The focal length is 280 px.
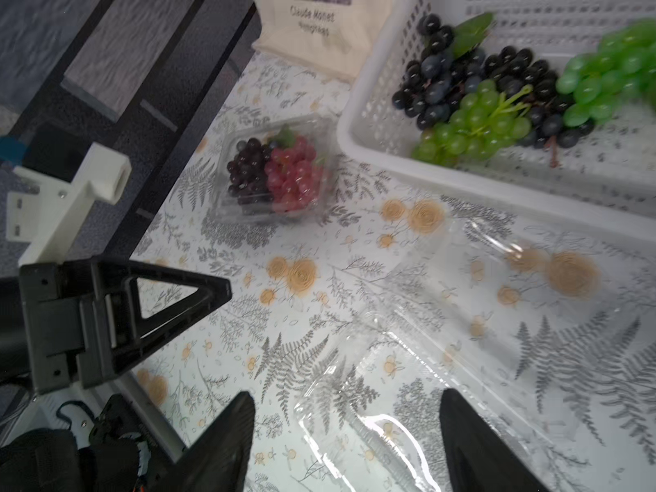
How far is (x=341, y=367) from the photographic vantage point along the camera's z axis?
30.7 cm

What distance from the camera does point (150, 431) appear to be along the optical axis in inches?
15.28

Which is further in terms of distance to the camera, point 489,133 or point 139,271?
point 489,133

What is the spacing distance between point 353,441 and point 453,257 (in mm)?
207

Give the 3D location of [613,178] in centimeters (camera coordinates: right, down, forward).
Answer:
(27.7, -6.1, 25.2)

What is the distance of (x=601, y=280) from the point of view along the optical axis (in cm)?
23.5

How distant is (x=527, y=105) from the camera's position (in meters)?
0.257

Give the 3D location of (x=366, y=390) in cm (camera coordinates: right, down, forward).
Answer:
(4.1, 14.3, 28.9)

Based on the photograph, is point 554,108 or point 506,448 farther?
point 554,108

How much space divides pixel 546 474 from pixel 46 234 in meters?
0.388

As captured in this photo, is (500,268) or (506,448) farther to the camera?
(500,268)

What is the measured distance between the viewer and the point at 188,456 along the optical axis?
0.220 ft

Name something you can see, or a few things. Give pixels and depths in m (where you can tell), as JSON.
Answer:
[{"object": "bright green grapes", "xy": [625, 63], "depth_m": 0.228}, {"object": "clear clamshell", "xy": [372, 425]}]

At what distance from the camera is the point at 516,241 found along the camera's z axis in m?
0.274

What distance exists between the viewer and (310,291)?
354 millimetres

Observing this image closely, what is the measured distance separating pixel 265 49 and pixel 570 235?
0.578 meters

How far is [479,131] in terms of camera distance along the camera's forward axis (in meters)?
0.275

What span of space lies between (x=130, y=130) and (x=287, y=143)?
34.5cm
